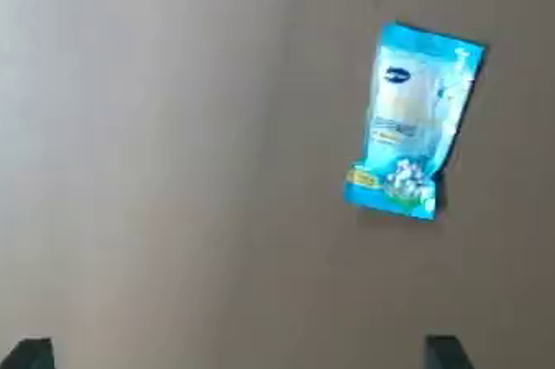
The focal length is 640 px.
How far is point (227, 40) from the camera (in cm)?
60.0
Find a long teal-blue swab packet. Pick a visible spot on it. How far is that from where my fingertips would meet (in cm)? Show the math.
Where the fingertips would meet: pixel (244, 343), depth: about 15.6 cm
Long teal-blue swab packet: pixel (426, 72), depth: about 58.6 cm
Forward = object depth - fingertip depth = 58.6 - 15.6 = 43.0 cm
Right of the fingertips: about 14.4 cm
Down from the fingertips: about -9.9 cm
Total distance = sqrt(forward^2 + right^2 + down^2) = sqrt(43.0^2 + 14.4^2 + (-9.9)^2) = 46.4 cm
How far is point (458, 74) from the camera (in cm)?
58.7
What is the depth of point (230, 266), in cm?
65.3
